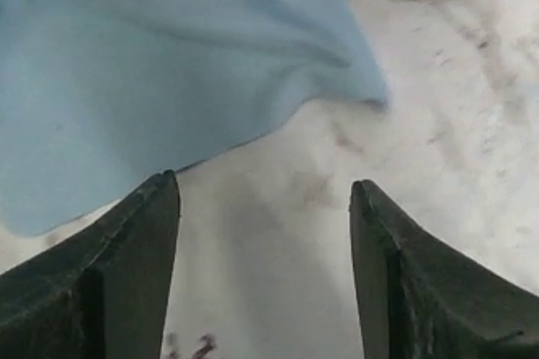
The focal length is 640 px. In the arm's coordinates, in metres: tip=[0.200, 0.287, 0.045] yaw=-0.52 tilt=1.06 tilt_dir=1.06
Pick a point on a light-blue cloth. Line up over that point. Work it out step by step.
Light-blue cloth: pixel (152, 17)
Spot straight below the gripper: (269, 203)
Gap right in the picture ≈ -0.035 m
Gap up in the picture ≈ 0.056 m
Picture right, in the arm's axes = (cos(yaw), sin(yaw)) = (cos(-0.52), sin(-0.52)) = (0.868, -0.497)
Picture up, in the arm's axes = (-sin(yaw), cos(yaw)) = (0.497, 0.868)
Move = gap right * picture right + gap up * picture up = -0.035 * (0.868, -0.497) + 0.056 * (0.497, 0.868) = (-0.003, 0.066) m
Target = tip + move = (0.200, 0.287) + (-0.003, 0.066) = (0.197, 0.353) m
Distance to move = sqrt((-0.003)^2 + 0.066^2) = 0.066 m
Lined up before moving (within 0.02 m)? 0.066 >= 0.02, so no
